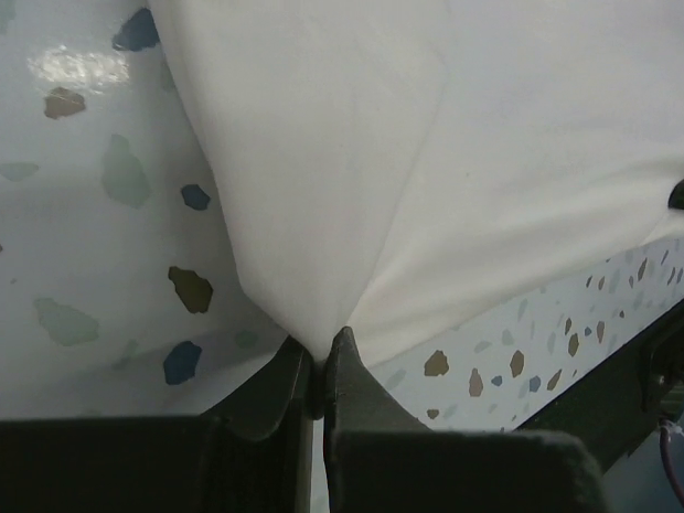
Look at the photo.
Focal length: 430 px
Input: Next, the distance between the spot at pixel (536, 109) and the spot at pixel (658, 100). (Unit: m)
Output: 0.086 m
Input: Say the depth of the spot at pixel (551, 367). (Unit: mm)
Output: 298 mm
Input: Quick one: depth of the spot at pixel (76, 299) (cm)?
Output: 12.6 cm
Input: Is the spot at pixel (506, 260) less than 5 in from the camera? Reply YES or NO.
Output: NO
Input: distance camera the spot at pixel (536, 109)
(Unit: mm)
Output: 209 mm
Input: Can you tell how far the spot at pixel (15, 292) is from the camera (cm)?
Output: 11.7 cm
